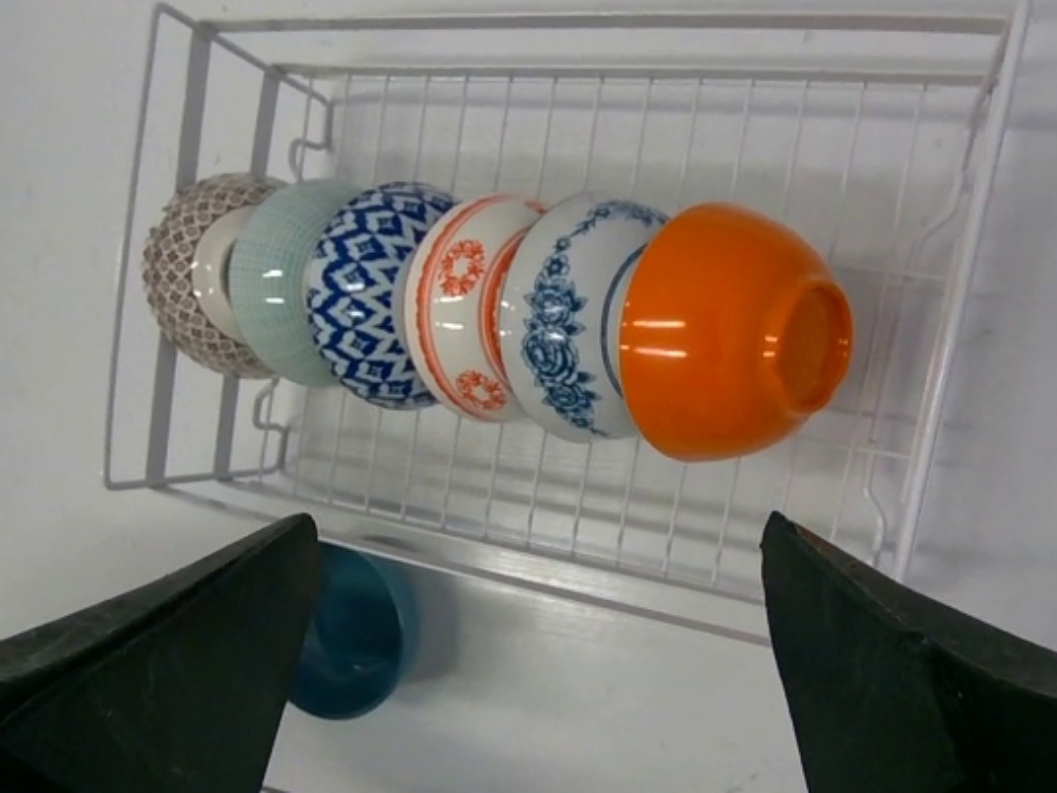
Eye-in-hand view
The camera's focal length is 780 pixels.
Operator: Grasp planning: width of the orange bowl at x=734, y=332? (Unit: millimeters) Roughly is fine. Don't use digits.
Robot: Ninety-seven millimetres.
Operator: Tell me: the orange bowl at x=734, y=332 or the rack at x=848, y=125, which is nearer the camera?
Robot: The orange bowl.
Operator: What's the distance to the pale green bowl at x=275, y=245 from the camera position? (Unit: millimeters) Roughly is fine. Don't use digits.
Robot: Three hundred seventy-four millimetres.
